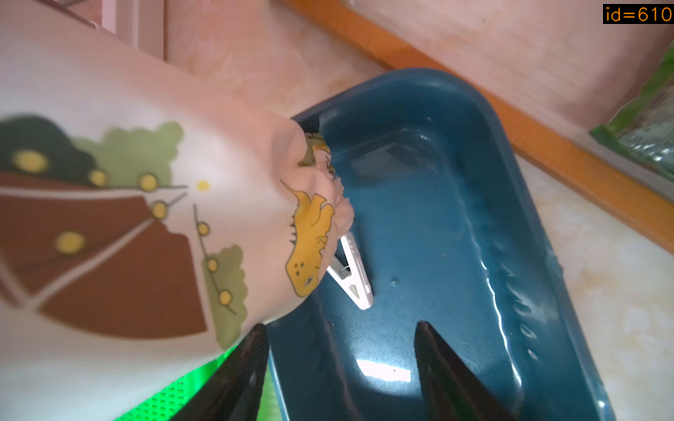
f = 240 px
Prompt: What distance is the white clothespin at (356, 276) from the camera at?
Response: 0.185 metres

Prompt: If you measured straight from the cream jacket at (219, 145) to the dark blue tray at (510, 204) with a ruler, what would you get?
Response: 0.144 metres

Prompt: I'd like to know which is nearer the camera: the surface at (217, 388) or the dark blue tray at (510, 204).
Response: The surface at (217, 388)

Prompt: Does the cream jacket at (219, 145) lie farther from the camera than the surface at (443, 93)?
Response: No

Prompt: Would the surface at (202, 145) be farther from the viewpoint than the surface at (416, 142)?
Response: No

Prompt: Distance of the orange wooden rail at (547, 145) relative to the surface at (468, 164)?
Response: 0.047 metres

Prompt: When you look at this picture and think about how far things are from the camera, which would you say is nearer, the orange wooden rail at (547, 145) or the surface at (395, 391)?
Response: The orange wooden rail at (547, 145)

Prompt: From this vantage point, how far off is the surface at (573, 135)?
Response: 0.163 metres

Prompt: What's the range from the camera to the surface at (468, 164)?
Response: 0.167 metres

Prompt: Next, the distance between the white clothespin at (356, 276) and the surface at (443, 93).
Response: 0.132 metres

